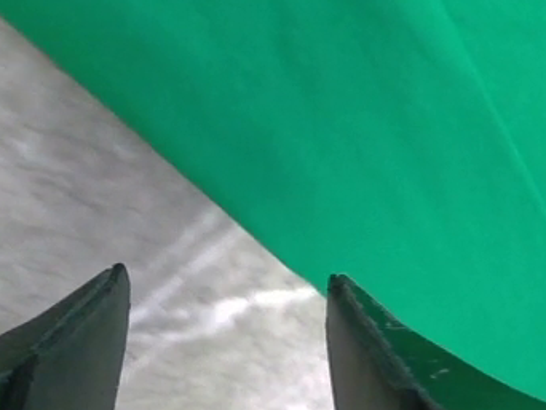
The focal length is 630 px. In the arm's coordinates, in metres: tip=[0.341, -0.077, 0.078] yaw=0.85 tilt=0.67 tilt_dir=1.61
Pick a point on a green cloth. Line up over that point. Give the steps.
Green cloth: pixel (454, 59)
Going straight down, the gripper lands at: (130, 187)
Gap right in the image ≈ 0.130 m
Gap up in the image ≈ 0.031 m
Image right, in the arm's axes = (cos(yaw), sin(yaw)) = (cos(0.85), sin(0.85)) = (0.660, 0.751)
Image up, in the arm's axes = (-sin(yaw), cos(yaw)) = (-0.751, 0.660)
Move = gap right * image right + gap up * image up = 0.130 * (0.660, 0.751) + 0.031 * (-0.751, 0.660) = (0.063, 0.118) m
Target = tip + move = (0.341, -0.077) + (0.063, 0.118) = (0.404, 0.041) m
Distance to move = sqrt(0.063^2 + 0.118^2) = 0.134 m
Already lined up (within 0.02 m)? 0.134 >= 0.02, so no
